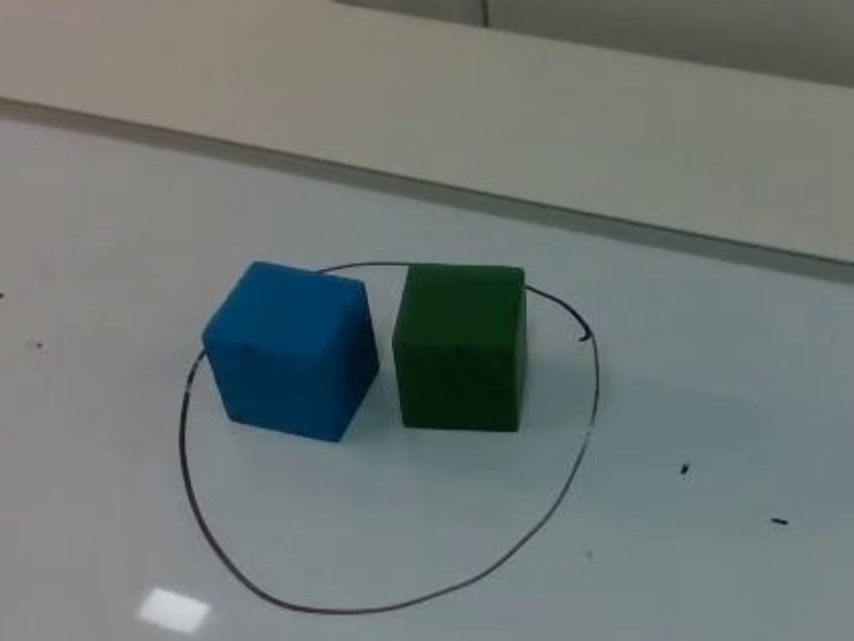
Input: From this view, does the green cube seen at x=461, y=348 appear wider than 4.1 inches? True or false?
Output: False.
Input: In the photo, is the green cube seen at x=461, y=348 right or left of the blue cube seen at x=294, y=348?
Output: Right.
